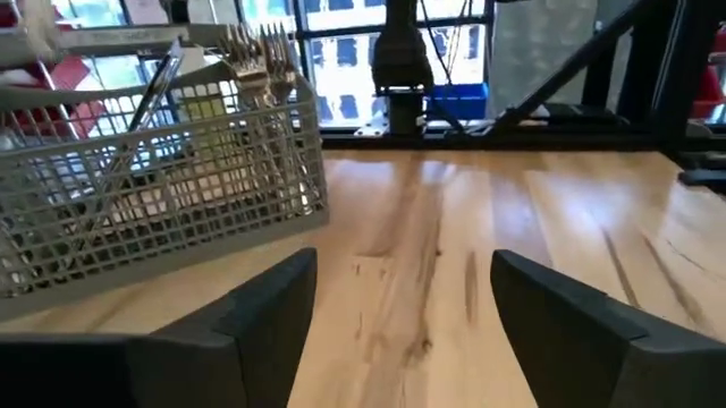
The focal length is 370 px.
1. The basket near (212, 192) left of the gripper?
Yep
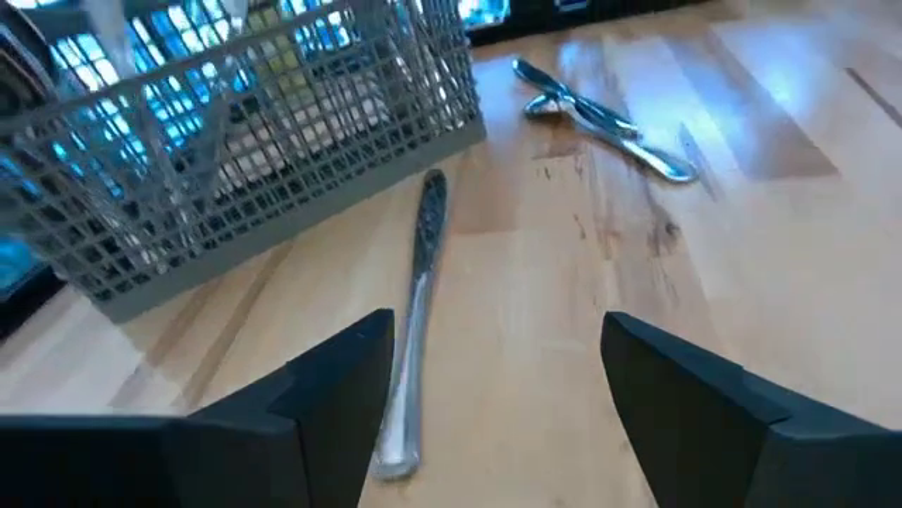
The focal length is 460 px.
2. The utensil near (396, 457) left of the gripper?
Yep
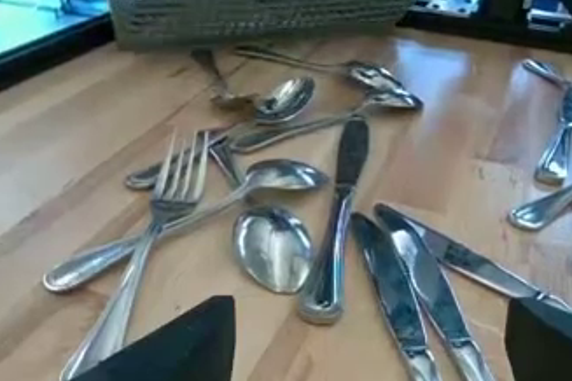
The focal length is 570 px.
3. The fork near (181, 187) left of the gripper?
Yep
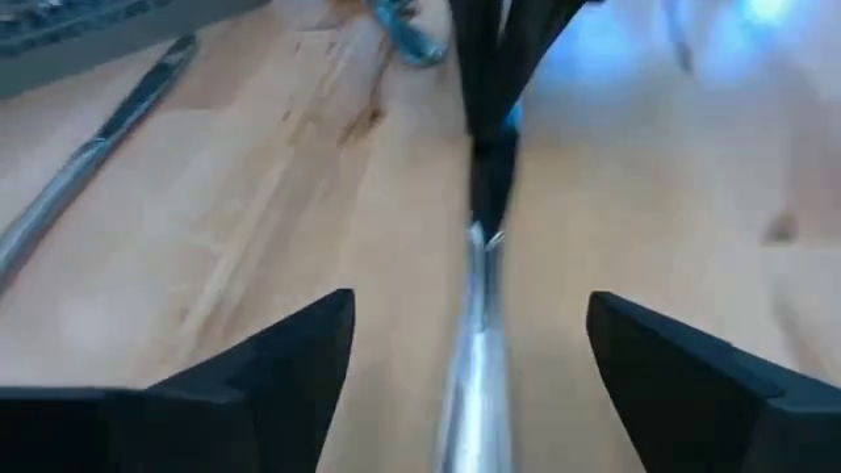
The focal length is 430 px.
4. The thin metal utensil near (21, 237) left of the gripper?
Yep
